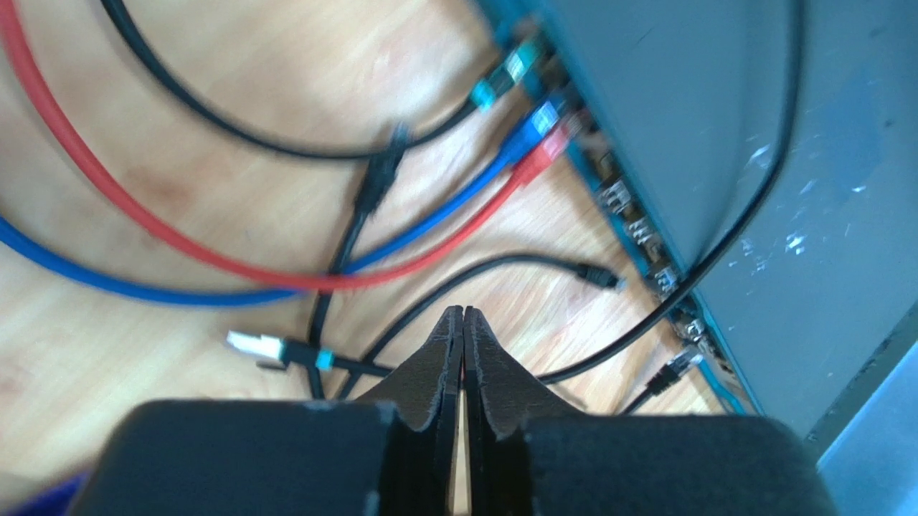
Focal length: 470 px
Question: Were the wrist camera rolled upside down about its lens axis, would the red plug at x=551, y=145 show up to the right or left of the switch at x=701, y=118?
Answer: right

Question: If the switch at x=701, y=118 were shoved to the left across the picture, would it head toward the edge or the middle?
Answer: the middle

